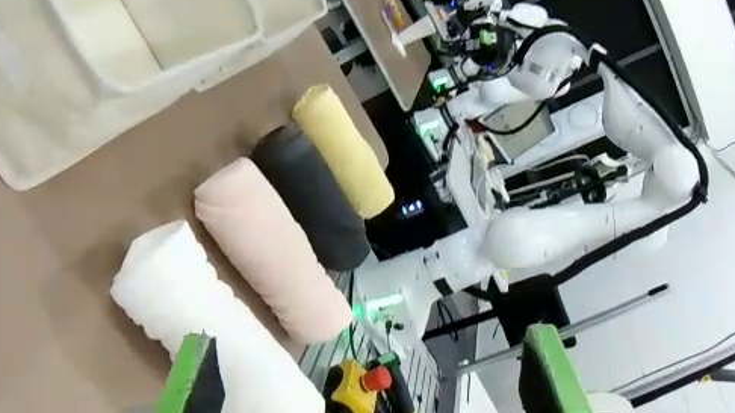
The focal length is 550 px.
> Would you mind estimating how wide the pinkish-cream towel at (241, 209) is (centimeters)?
7.6
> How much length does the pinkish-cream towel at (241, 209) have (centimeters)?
21.0
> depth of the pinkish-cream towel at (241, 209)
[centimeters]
52.4
